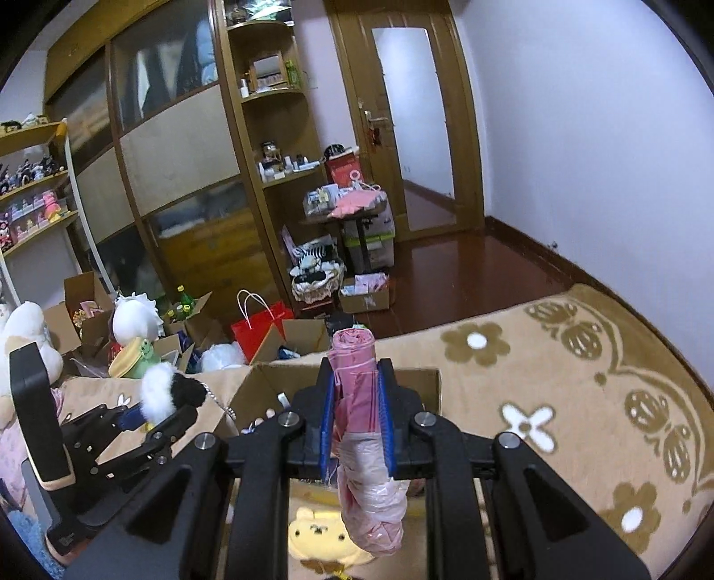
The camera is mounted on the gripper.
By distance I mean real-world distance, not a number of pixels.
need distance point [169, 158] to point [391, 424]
Roughly 1.464m.
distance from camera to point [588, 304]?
I'd estimate 0.431m.
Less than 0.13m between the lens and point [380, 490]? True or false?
true
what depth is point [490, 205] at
Point [490, 205] sits about 1.921m away.
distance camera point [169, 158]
The depth is 0.981m.
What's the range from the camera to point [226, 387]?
0.472m.
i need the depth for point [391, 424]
Around 0.077m.
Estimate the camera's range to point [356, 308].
That's 1.314m.
